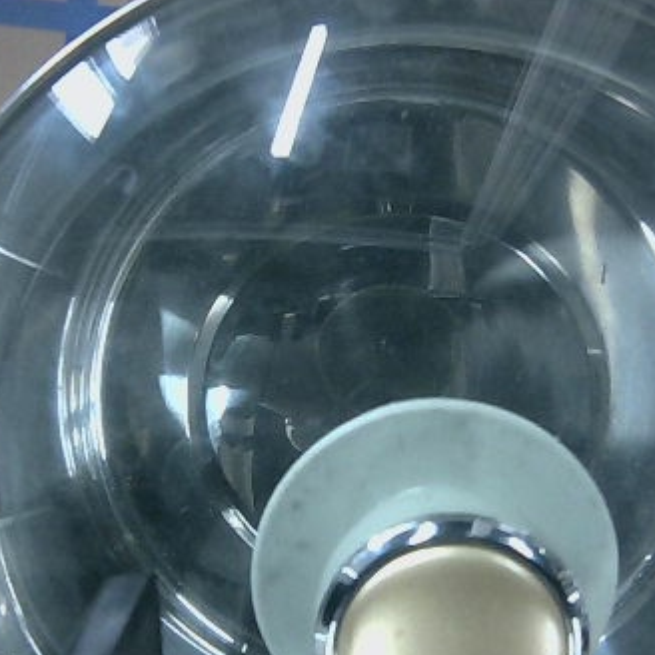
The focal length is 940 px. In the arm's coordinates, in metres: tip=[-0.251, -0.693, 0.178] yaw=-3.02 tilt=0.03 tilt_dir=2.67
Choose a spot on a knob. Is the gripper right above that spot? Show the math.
Knob: at (456, 642)
Spot straight below the gripper: (437, 601)
Gap right in the picture ≈ 0.002 m
Gap up in the picture ≈ 0.000 m
Picture right, in the arm's axes = (cos(yaw), sin(yaw)) = (cos(-3.02), sin(-3.02)) = (-0.993, -0.121)
Picture up, in the arm's axes = (-sin(yaw), cos(yaw)) = (0.121, -0.993)
Move = gap right · picture right + gap up · picture up = 0.002 · (-0.993, -0.121) + 0.000 · (0.121, -0.993) = (-0.002, 0.000) m
Target = tip + move = (-0.251, -0.693) + (-0.002, 0.000) = (-0.253, -0.693) m
Length of the move = √((-0.002)² + 0.000²) = 0.002 m
Lined up (within 0.02 m)? 0.002 < 0.02, so yes
